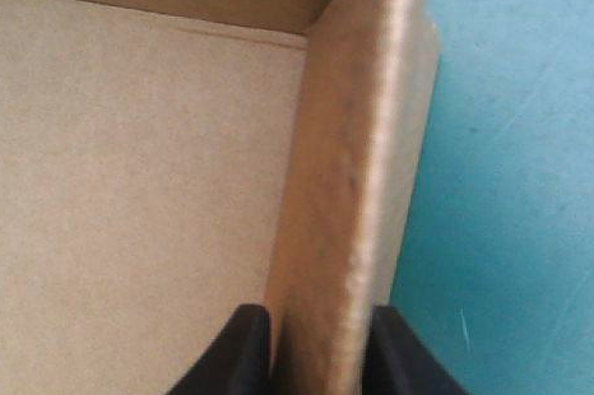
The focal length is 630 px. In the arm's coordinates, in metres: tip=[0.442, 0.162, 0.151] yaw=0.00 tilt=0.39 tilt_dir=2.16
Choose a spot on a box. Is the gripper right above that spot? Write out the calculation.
Box: pixel (165, 107)
Spot straight below the gripper: (362, 287)
Offset right in the image ≈ -0.060 m
Offset up in the image ≈ 0.052 m
Image right, in the arm's axes = (cos(yaw), sin(yaw)) = (cos(0.00), sin(0.00)) = (1.000, 0.000)
Image up, in the arm's axes = (-sin(yaw), cos(yaw)) = (0.000, 1.000)
Move = offset right × image right + offset up × image up = -0.060 × (1.000, 0.000) + 0.052 × (0.000, 1.000) = (-0.060, 0.052) m
Goal = tip + move = (0.442, 0.162) + (-0.060, 0.052) = (0.382, 0.214) m
Length of the move = √((-0.060)² + 0.052²) = 0.079 m
Lined up (within 0.02 m)? 0.079 ≥ 0.02, so no
